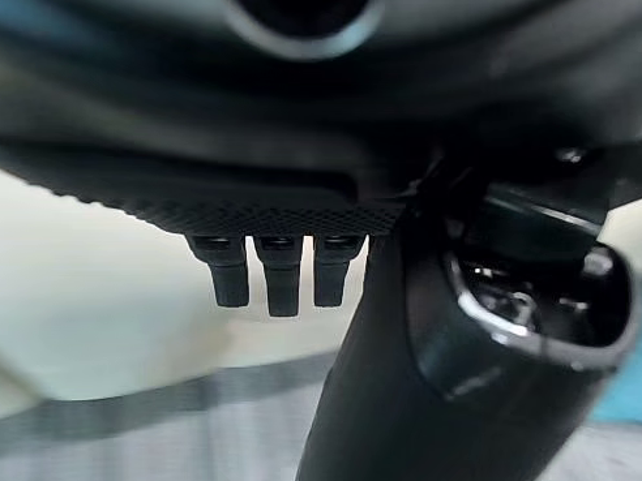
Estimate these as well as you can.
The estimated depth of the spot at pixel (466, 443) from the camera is 0.063 m.
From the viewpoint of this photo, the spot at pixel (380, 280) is 0.076 m away.
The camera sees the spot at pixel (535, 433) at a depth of 0.059 m.
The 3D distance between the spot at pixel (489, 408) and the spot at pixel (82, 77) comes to 0.076 m.
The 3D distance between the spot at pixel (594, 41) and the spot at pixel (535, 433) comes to 0.055 m.
